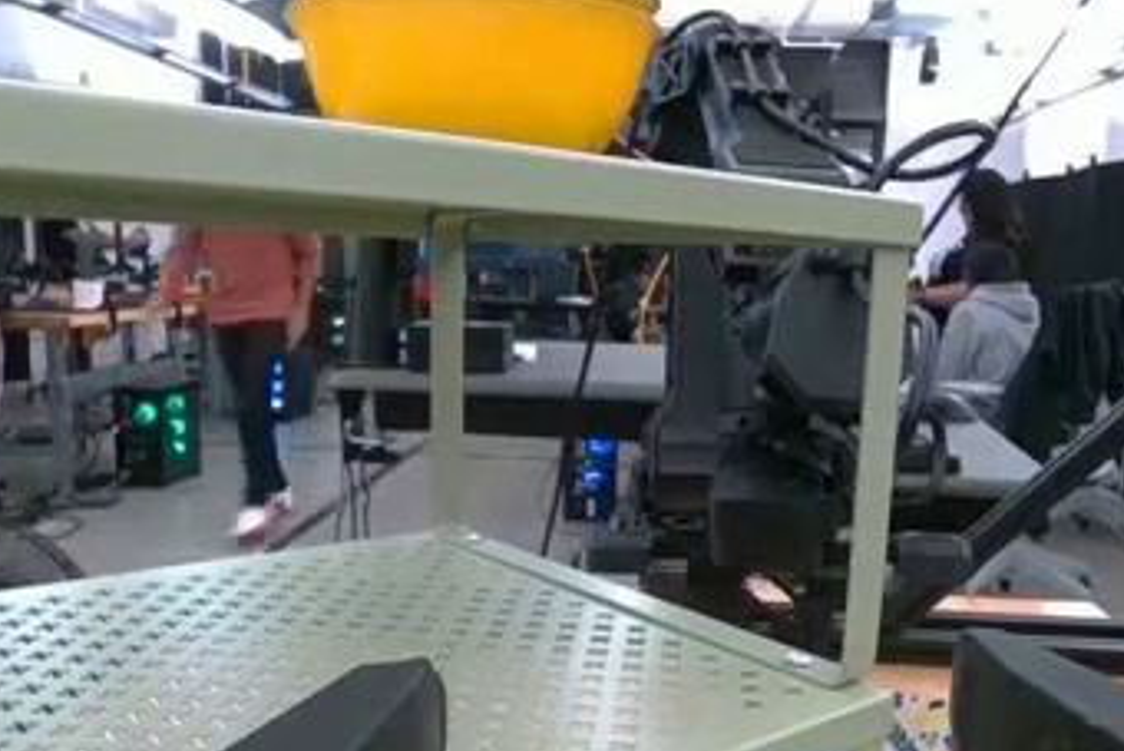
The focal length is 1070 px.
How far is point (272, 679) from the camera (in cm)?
29.1
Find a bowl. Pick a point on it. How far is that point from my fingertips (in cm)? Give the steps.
Where the fingertips would meet: at (690, 671), depth ≈ 11.0 cm
Bowl: at (497, 61), depth ≈ 31.4 cm
Ahead = object depth - fingertip depth = 31.4 - 11.0 = 20.4 cm
Right of the fingertips ≈ -3.8 cm
Down from the fingertips ≈ -14.3 cm
Straight-line distance = √(ahead² + right² + down²) = √(20.4² + (-3.8)² + (-14.3)²) = 25.2 cm
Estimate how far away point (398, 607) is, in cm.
35.6
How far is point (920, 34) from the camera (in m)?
4.084
